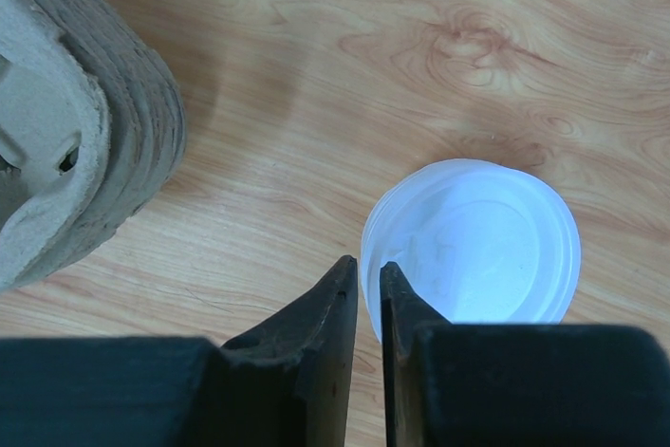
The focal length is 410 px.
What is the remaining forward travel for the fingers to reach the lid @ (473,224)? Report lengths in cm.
3.0
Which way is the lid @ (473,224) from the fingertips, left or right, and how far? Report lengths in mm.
45 right
